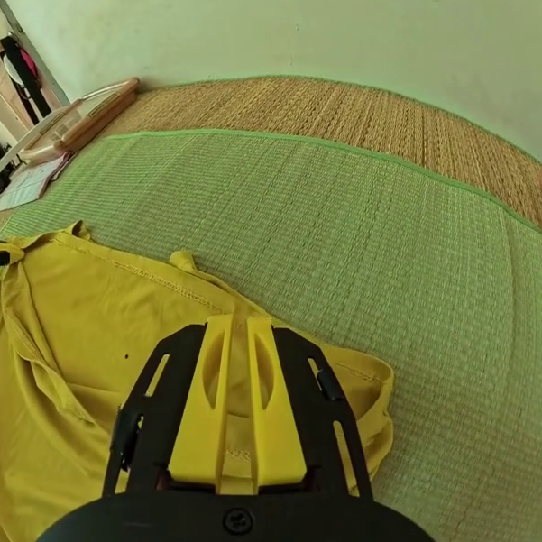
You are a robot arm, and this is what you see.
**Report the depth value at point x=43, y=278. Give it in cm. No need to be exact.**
Depth: 36 cm.

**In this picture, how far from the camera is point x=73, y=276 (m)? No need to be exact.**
0.35 m, roughly.

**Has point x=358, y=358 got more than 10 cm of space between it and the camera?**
yes

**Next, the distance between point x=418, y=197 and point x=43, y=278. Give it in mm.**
Approximately 666 mm.

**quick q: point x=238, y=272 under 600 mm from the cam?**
yes

